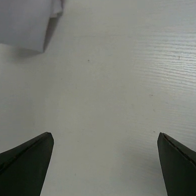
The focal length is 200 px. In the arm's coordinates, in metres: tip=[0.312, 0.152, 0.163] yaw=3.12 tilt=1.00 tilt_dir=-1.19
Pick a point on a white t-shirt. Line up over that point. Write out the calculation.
White t-shirt: pixel (2, 17)
Spot straight below the gripper: (163, 128)
Error right in the image ≈ -0.235 m
Error up in the image ≈ 0.174 m
Image right, in the arm's axes = (cos(yaw), sin(yaw)) = (cos(3.12), sin(3.12)) = (-1.000, 0.022)
Image up, in the arm's axes = (-sin(yaw), cos(yaw)) = (-0.022, -1.000)
Move = error right × image right + error up × image up = -0.235 × (-1.000, 0.022) + 0.174 × (-0.022, -1.000) = (0.231, -0.179) m
Goal = tip + move = (0.312, 0.152) + (0.231, -0.179) = (0.543, -0.027) m
Distance to move = √(0.231² + (-0.179)²) = 0.292 m
Lined up already (within 0.02 m)? 0.292 ≥ 0.02, so no
